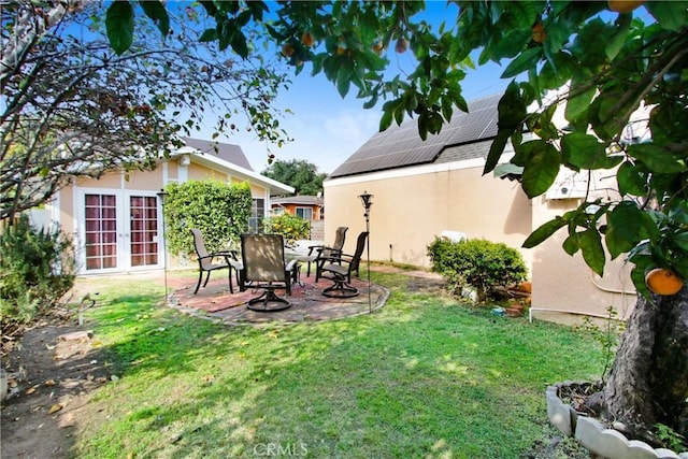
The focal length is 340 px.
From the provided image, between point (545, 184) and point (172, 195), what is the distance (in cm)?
1129

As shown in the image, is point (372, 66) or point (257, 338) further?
point (257, 338)

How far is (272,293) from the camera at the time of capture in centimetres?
613

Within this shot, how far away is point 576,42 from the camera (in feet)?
2.84

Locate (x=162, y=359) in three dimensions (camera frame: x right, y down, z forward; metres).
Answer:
(-2.10, 1.51, 3.90)

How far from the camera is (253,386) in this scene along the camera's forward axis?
10.7 ft

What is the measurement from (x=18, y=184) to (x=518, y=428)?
13.1 feet

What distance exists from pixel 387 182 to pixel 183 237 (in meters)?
7.10

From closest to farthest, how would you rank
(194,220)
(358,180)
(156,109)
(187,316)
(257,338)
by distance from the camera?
(156,109) → (257,338) → (187,316) → (194,220) → (358,180)

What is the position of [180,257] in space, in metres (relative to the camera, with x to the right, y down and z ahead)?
(-5.31, 0.90, 10.91)

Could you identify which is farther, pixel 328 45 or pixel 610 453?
pixel 610 453

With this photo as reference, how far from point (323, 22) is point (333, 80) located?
0.30 metres

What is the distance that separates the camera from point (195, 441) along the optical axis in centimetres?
244

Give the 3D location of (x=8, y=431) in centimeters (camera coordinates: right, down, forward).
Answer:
(-254, 153, 255)

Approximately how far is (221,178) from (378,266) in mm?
6450

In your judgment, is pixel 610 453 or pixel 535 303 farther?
pixel 535 303

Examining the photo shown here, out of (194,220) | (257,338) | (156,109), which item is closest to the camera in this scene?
(156,109)

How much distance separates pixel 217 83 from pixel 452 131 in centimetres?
996

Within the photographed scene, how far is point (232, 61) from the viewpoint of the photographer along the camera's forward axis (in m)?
3.34

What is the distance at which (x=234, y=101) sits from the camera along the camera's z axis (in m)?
3.49

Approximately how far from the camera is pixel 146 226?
1068 cm

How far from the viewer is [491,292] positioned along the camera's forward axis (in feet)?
21.8

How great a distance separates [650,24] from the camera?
1.14 m
